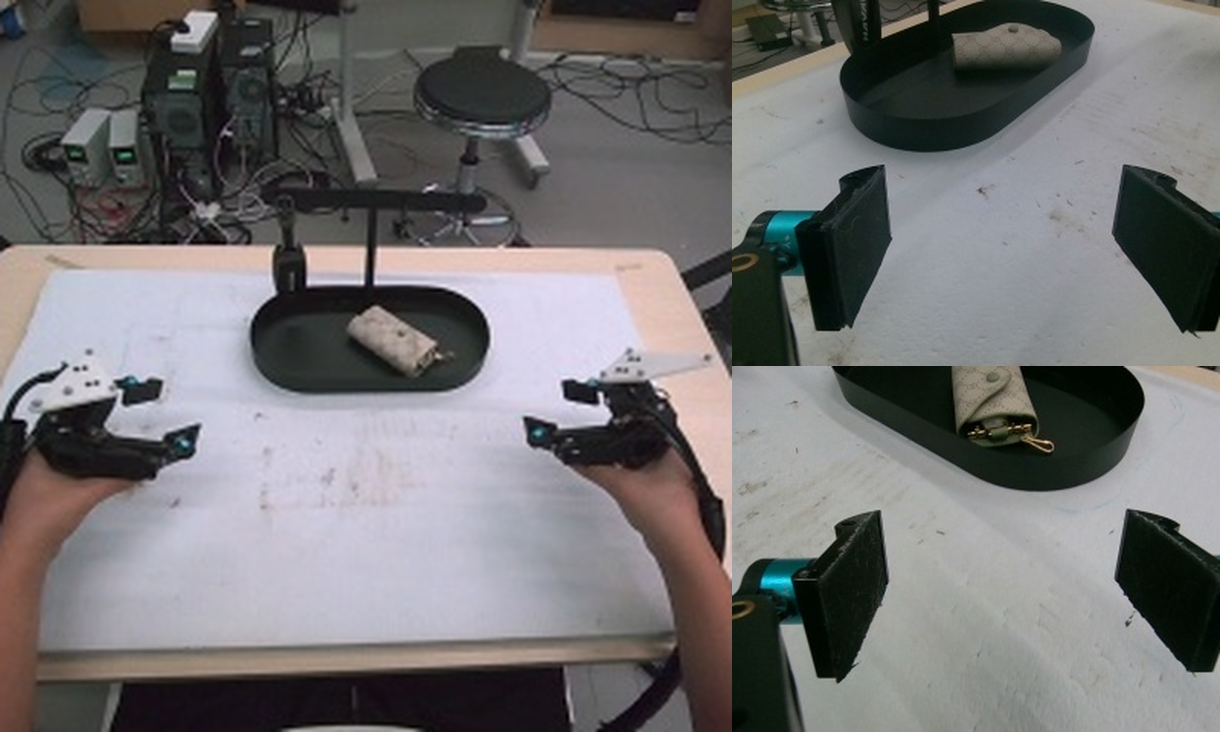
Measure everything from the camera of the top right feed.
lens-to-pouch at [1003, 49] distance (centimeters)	32.5
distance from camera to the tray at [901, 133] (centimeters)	24.1
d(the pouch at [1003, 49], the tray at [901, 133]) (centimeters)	15.0
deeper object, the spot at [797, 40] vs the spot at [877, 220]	spot at [797, 40]
